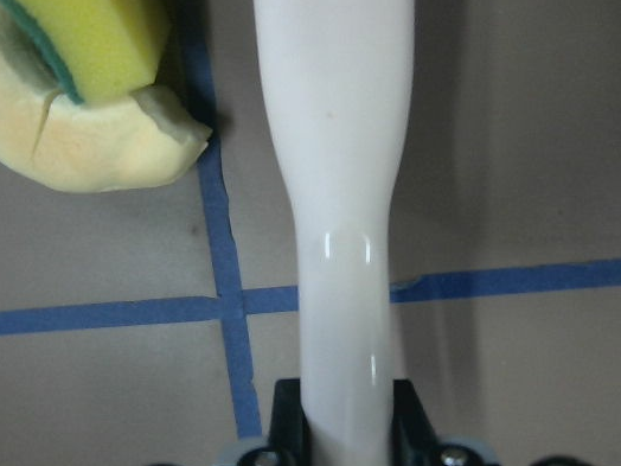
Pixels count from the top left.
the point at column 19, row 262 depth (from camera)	21.2 cm.
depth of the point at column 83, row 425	22.6 cm.
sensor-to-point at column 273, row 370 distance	21.4 cm.
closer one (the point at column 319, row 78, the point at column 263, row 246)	The point at column 319, row 78.
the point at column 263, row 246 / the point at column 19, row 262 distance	9.6 cm.
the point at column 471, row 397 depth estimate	21.0 cm.
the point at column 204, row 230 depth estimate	20.3 cm.
